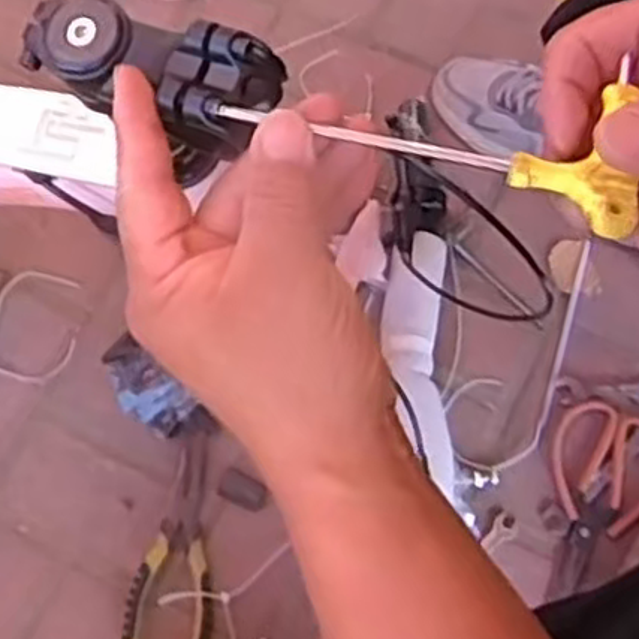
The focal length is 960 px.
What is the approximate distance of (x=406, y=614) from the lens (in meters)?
0.323

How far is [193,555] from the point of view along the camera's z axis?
0.872 meters

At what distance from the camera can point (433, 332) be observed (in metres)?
0.858

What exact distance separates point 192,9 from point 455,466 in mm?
566

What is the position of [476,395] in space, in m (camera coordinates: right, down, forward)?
(0.147, 0.070, 0.911)

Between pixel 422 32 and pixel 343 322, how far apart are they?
2.562 ft

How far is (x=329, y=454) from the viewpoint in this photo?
322mm

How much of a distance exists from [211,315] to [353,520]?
0.082 m

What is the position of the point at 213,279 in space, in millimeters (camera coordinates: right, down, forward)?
(-36, -14, 320)

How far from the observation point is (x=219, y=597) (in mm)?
857

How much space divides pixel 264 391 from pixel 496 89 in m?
0.694

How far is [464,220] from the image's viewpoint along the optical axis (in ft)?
3.133

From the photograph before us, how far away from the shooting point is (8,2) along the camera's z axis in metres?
1.031

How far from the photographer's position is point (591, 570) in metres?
0.848

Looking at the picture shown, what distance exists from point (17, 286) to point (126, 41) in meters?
0.646

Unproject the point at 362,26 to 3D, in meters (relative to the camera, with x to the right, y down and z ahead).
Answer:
(0.047, -0.323, 1.027)

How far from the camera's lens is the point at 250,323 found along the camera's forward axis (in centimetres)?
31.2
